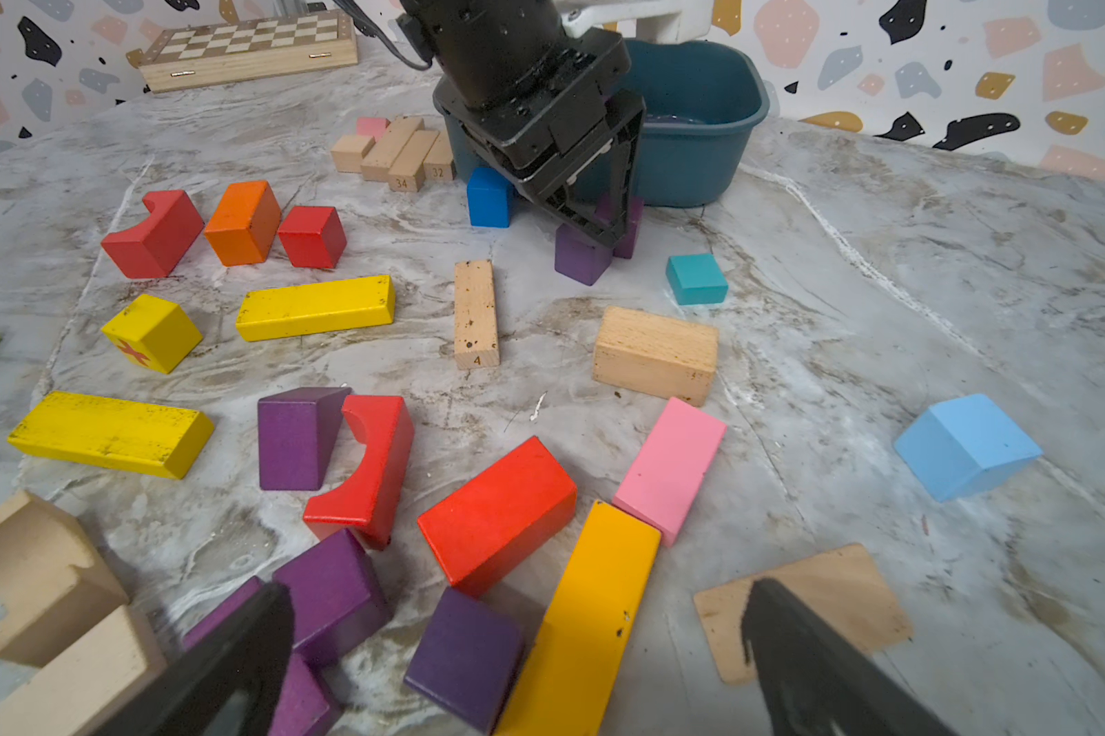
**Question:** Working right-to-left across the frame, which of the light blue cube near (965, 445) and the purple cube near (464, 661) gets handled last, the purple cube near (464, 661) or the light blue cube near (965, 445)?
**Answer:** the purple cube

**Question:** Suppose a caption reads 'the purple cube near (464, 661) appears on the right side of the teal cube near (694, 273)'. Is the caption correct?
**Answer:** no

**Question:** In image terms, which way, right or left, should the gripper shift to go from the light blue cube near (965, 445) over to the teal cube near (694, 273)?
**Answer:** left

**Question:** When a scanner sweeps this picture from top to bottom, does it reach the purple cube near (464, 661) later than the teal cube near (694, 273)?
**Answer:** yes

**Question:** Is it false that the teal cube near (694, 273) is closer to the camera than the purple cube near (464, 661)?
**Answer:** yes

